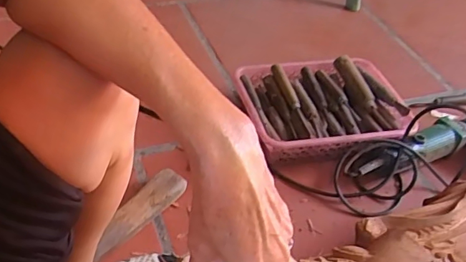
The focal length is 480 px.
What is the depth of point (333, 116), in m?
0.916
